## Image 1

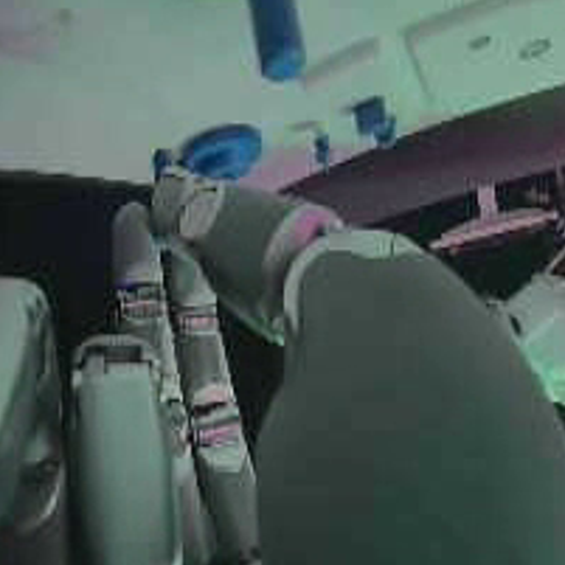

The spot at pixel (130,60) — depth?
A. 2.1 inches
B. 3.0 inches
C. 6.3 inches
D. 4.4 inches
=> C. 6.3 inches
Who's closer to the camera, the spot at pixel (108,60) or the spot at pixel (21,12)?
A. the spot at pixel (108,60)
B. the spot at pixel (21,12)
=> B. the spot at pixel (21,12)
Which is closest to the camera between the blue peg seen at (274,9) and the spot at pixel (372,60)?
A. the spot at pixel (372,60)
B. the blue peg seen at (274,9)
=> B. the blue peg seen at (274,9)
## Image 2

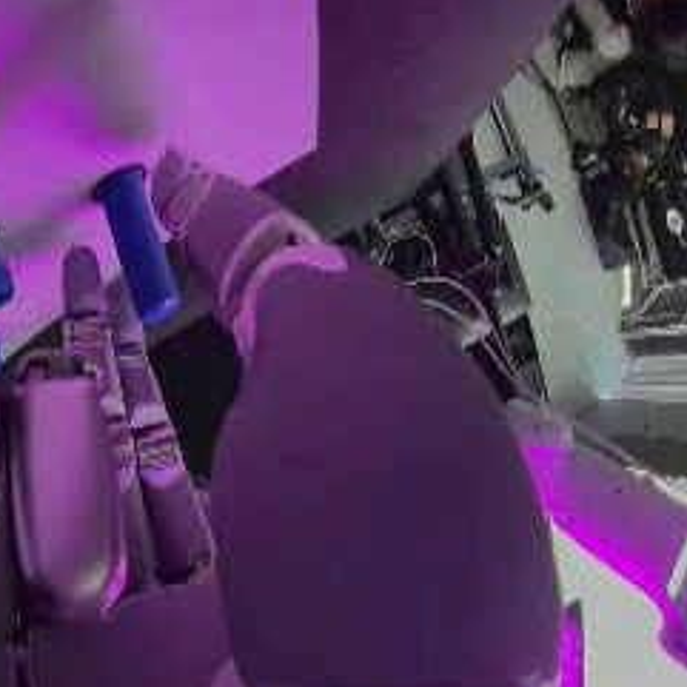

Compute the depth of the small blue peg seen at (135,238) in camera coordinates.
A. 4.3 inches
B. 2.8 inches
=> A. 4.3 inches
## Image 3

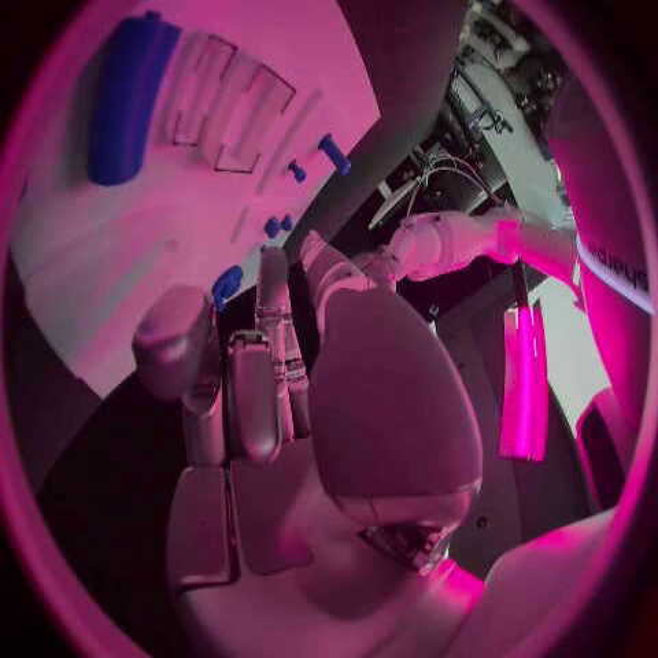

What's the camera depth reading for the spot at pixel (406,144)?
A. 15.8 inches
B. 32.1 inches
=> A. 15.8 inches
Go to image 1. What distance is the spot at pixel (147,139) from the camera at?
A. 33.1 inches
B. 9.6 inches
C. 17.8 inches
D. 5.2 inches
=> B. 9.6 inches
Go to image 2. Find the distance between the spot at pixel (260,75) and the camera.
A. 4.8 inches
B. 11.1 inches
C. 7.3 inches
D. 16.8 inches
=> A. 4.8 inches
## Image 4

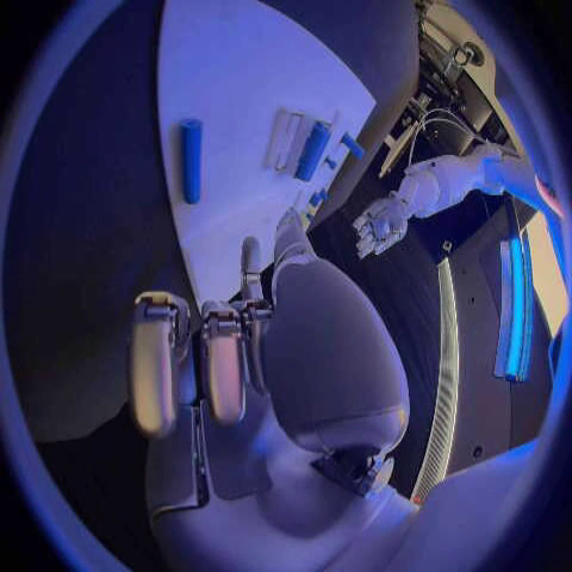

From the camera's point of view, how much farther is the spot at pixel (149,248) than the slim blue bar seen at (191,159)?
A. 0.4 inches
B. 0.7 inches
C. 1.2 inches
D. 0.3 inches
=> C. 1.2 inches
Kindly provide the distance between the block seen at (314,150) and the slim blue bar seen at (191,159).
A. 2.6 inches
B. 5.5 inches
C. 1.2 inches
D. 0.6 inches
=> B. 5.5 inches
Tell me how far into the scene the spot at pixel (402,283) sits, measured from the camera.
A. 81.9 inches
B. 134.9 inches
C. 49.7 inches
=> C. 49.7 inches
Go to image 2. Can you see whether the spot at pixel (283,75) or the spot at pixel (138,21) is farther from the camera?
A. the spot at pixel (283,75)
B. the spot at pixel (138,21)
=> A. the spot at pixel (283,75)
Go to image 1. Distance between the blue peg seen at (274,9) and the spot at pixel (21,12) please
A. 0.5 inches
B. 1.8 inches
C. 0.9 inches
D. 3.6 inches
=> D. 3.6 inches
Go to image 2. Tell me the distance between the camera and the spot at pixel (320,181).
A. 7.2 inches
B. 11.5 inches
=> B. 11.5 inches
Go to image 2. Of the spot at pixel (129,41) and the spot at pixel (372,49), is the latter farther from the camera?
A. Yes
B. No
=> A. Yes
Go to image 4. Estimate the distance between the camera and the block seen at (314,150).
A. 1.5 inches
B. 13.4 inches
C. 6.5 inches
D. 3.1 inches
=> C. 6.5 inches
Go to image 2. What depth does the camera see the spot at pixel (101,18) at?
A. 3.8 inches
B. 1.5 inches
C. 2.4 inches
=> C. 2.4 inches
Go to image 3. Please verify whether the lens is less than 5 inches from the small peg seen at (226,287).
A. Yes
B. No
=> B. No
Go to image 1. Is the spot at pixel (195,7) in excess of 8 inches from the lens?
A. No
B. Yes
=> A. No
